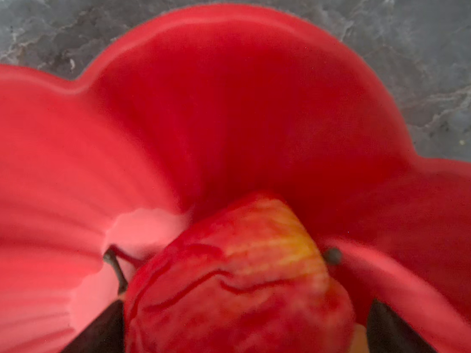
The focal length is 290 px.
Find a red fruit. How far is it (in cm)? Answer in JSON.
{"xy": [235, 293], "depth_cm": 6.9}
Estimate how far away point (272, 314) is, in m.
0.068
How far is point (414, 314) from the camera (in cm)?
10.9
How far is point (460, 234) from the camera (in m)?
0.085
